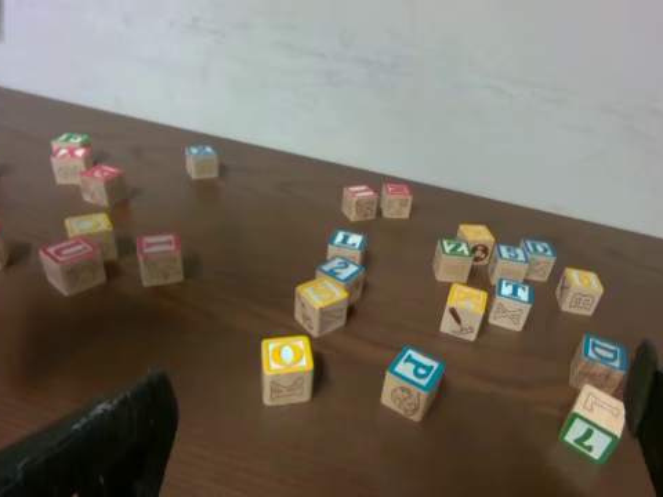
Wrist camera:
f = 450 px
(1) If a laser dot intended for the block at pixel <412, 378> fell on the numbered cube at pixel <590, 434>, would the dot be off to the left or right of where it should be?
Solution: right
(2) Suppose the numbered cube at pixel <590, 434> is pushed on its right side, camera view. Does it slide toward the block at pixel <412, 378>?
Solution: yes
